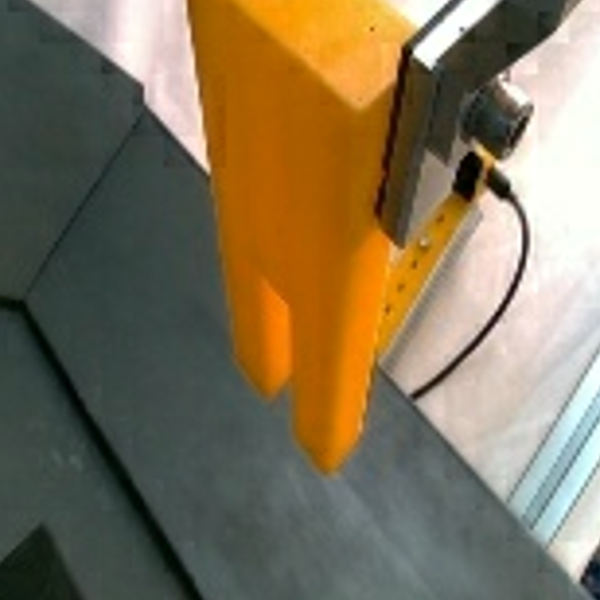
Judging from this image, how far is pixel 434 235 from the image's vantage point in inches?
22.27

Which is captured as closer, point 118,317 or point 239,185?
point 239,185

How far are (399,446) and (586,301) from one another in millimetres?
202

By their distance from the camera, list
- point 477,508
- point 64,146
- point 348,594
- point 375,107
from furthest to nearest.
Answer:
point 64,146 → point 477,508 → point 348,594 → point 375,107

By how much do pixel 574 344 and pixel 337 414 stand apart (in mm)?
411

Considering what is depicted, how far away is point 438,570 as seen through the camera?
43.3 cm

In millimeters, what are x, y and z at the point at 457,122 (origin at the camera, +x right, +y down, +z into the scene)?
(27, -23, 104)

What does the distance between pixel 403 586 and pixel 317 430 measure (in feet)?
0.823

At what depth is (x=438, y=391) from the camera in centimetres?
58.8

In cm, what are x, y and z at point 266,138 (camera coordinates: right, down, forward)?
(-0.7, -2.7, 13.4)

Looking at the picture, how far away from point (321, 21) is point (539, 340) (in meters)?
0.490

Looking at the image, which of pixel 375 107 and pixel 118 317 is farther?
pixel 118 317

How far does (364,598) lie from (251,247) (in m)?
0.298

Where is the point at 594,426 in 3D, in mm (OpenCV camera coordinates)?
(236, 75, 504)

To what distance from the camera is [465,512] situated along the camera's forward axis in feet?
1.498

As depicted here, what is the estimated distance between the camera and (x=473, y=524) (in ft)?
1.485

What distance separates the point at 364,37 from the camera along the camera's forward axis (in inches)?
4.46

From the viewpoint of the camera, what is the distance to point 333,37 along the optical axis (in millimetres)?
113

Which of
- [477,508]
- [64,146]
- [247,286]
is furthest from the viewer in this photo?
[64,146]

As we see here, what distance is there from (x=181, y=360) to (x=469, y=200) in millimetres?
273

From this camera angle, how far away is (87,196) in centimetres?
56.9

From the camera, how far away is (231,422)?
47.0 cm
